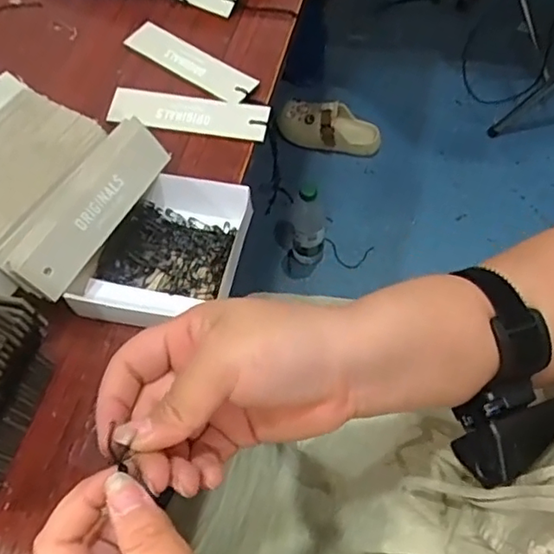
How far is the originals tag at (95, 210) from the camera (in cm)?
38.1
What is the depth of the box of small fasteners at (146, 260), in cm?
40.1
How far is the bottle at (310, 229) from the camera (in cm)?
113.4
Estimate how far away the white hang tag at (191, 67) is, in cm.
50.4
